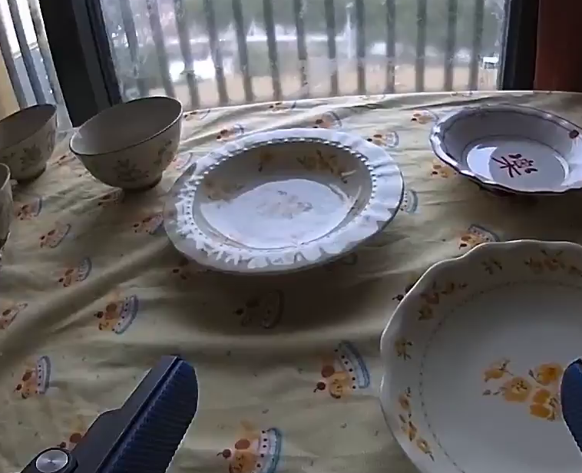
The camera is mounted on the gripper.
Q1. Tell me how far it is between the small dish near (x=517, y=166) and the point at (x=508, y=210).
A1. about 2.8 inches

Q2. What's the depth to the small dish near (x=517, y=166)?
A2. about 17.0 inches

Q3. How far does the camera sit from the point at (x=282, y=239)?
A3. about 15.3 inches

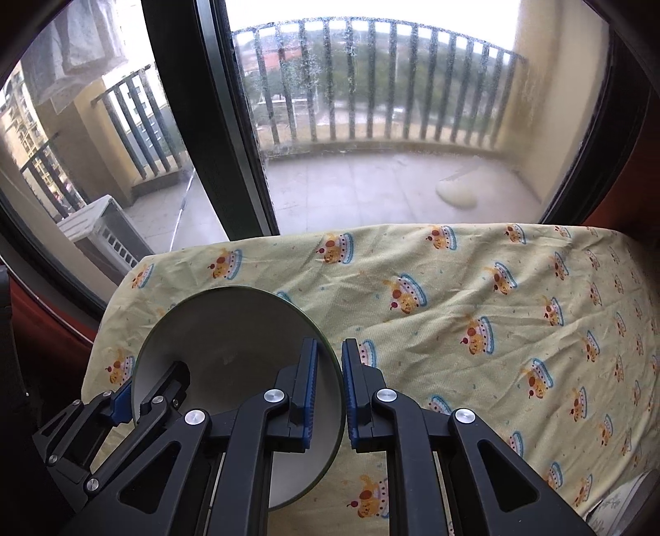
Q4. Tell me how far it is between the bowl near (x=231, y=330) and the cloth-covered table near (x=474, y=289).
A4. about 8.6 inches

Q5. What's the depth to the cloth-covered table near (x=474, y=289)?
A5. about 8.7 inches

Q6. How far does the camera sit from the bowl near (x=231, y=330)?
A6. about 5.4 inches

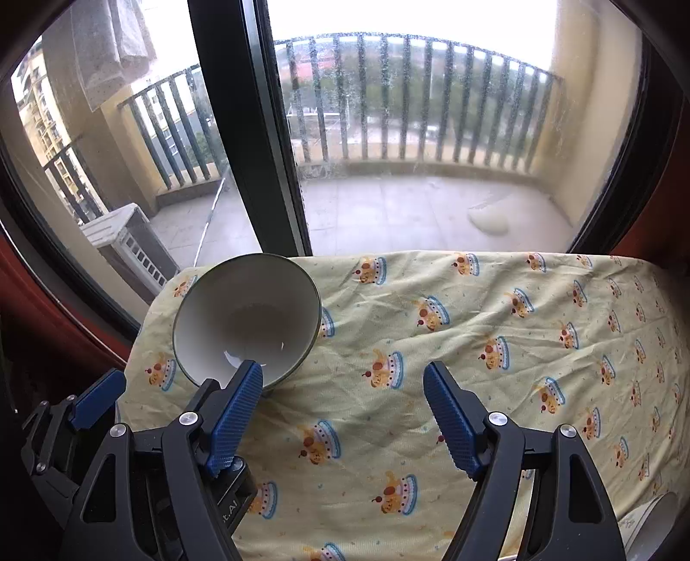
Q7. Tell me how far it is between the point at (x=166, y=149) and the yellow tablecloth near (x=475, y=311).
A7. about 92.0 inches

Q8. What's the depth to the yellow tablecloth near (x=475, y=311)?
A8. about 10.3 inches

Q9. How far does the camera sit from the point at (x=546, y=175)?
A9. about 15.1 inches

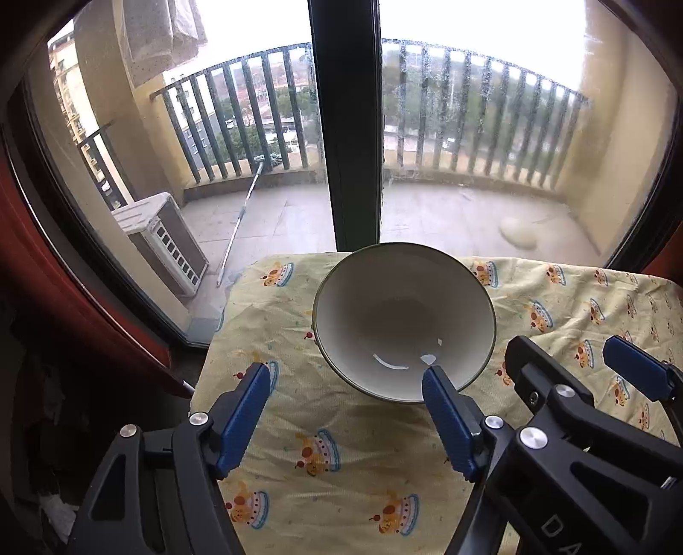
Q10. Tell me how far it is between the point at (x=347, y=483) and the white bowl near (x=401, y=316).
A10. about 5.6 inches

Q11. What's the depth to the white bowl near (x=401, y=316)?
A11. about 8.4 inches

Q12. How far does the camera sit from the point at (x=552, y=191)?
A12. about 14.7 inches

